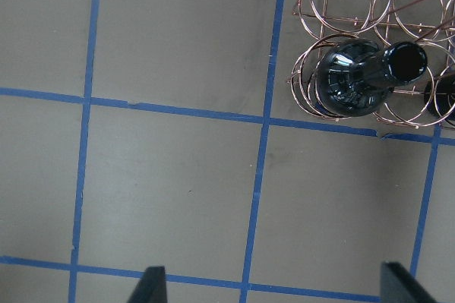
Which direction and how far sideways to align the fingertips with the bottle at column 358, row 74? 0.080m right
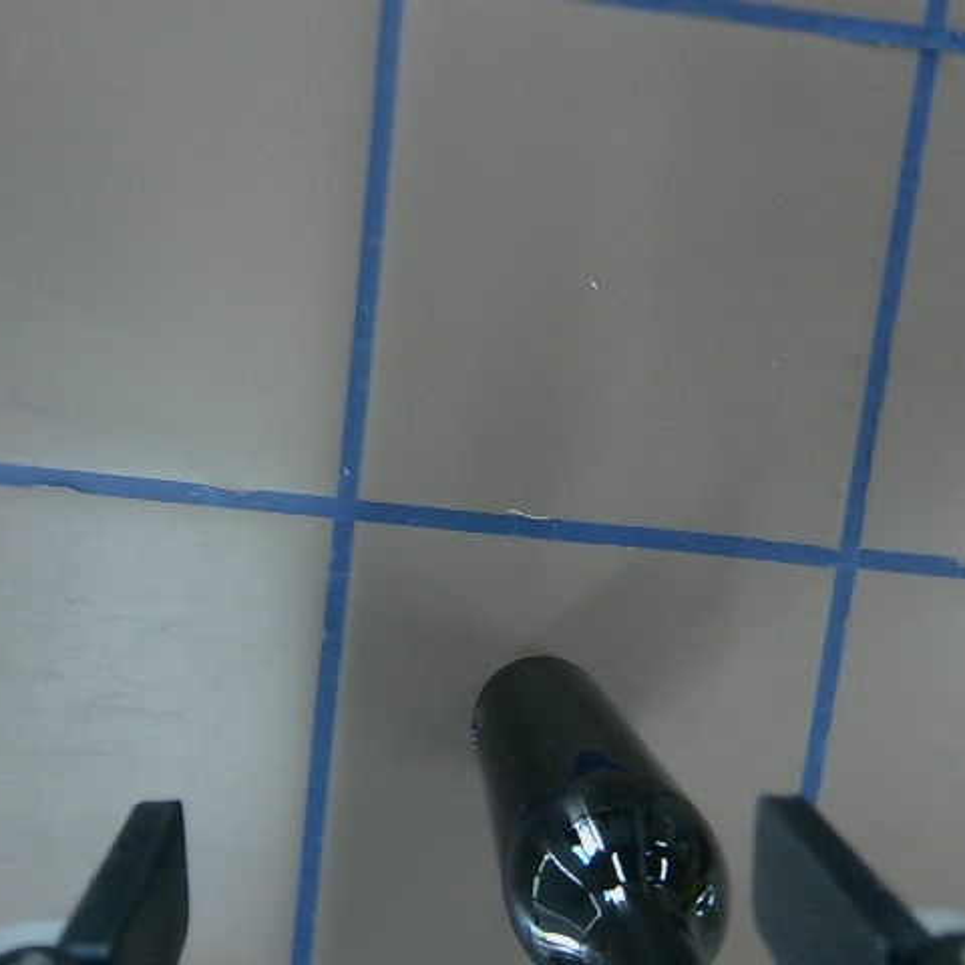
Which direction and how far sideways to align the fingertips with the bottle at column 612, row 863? 0.056m right
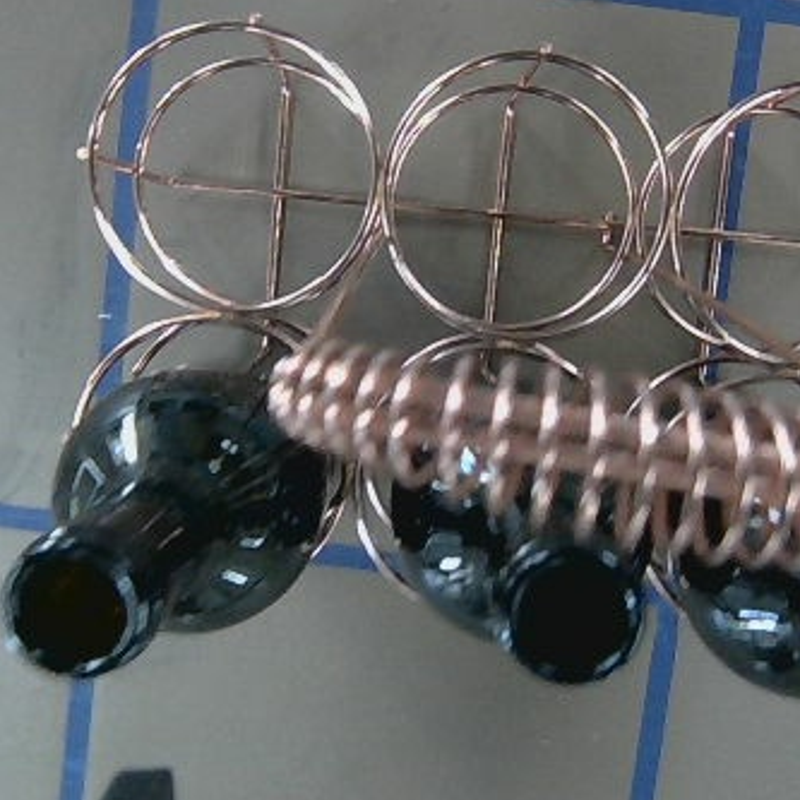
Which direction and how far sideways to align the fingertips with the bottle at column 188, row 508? 0.065m left
